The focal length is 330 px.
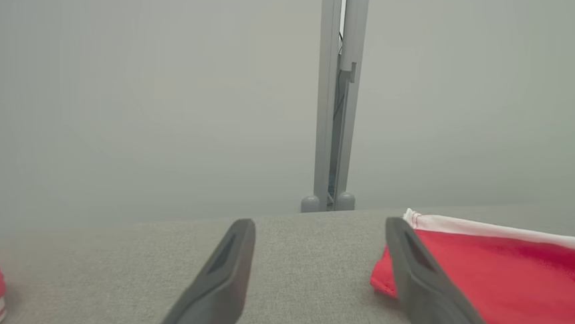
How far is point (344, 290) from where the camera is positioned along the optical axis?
0.26 m

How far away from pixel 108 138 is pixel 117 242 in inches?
12.93

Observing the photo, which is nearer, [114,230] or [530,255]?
[530,255]

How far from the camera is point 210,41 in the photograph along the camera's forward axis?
56.3 centimetres

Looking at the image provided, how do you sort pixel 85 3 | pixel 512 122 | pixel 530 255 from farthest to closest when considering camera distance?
pixel 512 122, pixel 85 3, pixel 530 255

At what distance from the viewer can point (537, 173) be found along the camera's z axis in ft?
2.28

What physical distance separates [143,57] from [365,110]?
0.39 meters

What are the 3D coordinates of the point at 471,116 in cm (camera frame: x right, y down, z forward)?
(37.2, -9.5, 64.0)

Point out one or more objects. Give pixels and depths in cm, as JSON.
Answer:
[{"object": "garment", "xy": [566, 311], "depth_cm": 20.5}]

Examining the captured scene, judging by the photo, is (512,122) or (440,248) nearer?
(440,248)

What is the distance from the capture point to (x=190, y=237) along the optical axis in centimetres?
35.0

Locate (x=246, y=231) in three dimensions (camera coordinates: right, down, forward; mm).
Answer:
(-12, 21, 97)

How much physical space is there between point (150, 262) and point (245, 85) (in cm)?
36.5

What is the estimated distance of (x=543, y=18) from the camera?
56.8 centimetres

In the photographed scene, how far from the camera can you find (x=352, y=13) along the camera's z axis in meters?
0.57

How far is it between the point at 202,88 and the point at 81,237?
0.32 m

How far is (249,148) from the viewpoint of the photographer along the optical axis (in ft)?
2.09

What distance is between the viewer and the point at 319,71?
593mm
